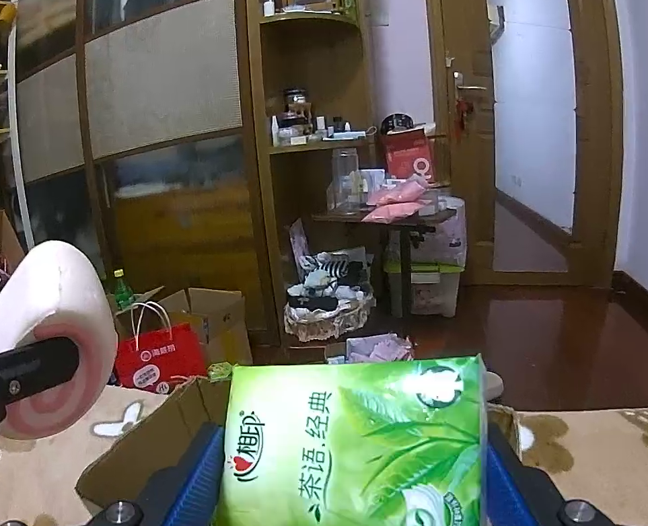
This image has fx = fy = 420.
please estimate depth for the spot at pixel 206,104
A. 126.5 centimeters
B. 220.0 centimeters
A
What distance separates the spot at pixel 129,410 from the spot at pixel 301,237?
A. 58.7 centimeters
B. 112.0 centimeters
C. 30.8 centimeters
B
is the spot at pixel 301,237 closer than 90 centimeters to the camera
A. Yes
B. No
B
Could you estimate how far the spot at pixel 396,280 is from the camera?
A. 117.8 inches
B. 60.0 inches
B
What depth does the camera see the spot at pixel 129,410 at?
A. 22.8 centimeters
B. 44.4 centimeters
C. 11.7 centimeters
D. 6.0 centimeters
B
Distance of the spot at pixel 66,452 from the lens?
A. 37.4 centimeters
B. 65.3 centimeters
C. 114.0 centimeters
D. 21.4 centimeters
A
